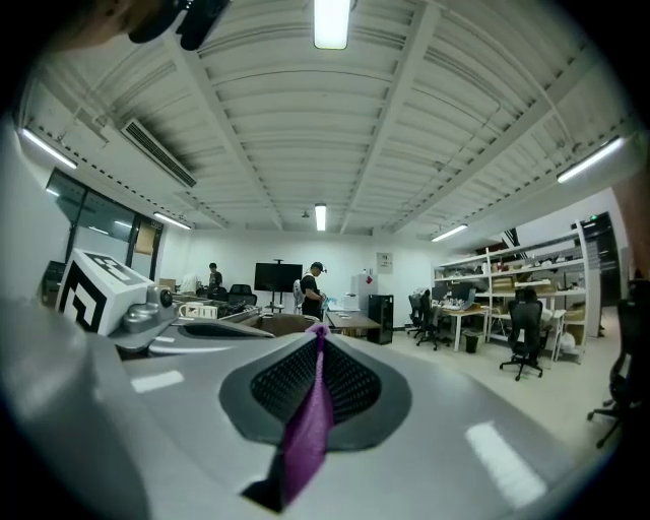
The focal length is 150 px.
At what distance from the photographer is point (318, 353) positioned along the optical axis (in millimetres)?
101

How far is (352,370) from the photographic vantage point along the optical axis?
0.073 m

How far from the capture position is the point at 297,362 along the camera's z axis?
0.082 m

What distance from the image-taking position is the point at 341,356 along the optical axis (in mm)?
85

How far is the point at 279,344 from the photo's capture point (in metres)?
0.085

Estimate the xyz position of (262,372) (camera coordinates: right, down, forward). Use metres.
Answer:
(-0.029, 0.058, 0.058)

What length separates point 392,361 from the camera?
0.070 meters

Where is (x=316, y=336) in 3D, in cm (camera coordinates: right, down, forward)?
(-0.5, 6.3, 10.1)

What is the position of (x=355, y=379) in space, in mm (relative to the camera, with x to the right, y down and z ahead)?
(18, 73, 70)

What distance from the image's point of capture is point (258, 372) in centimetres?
5.7

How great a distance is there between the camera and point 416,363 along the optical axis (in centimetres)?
6.4

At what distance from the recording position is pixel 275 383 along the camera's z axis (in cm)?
6.3
